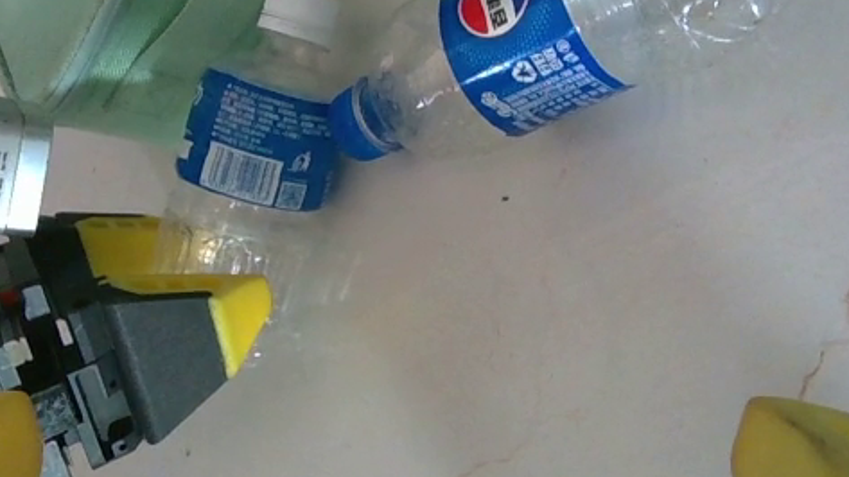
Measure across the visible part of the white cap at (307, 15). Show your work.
Actual size ≈ 3.0 cm
Edges: (266, 1), (334, 24)
Size in pixels = √((334 − 266)² + (24 − 1)²) = 72 px
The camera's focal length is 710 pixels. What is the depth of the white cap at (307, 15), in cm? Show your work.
Depth = focal length × actual size / size in pixels = 710 × 3.0 / 72 = 29.6 cm
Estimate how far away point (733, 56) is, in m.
0.21
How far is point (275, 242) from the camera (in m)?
0.30
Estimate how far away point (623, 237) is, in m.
0.23
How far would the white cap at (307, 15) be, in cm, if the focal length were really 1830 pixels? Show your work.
Depth = focal length × actual size / size in pixels = 1830 × 3.0 / 72 = 76.2 cm
